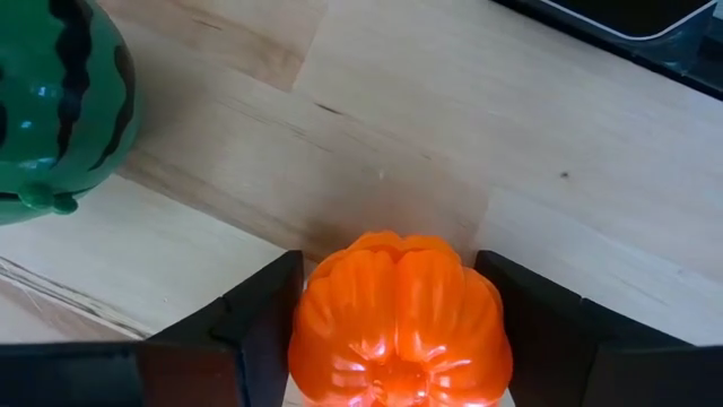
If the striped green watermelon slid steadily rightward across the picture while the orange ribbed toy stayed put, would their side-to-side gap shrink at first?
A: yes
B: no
A
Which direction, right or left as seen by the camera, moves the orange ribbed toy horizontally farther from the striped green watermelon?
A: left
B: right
B
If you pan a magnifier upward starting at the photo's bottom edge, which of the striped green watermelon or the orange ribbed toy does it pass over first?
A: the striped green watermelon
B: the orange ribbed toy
B
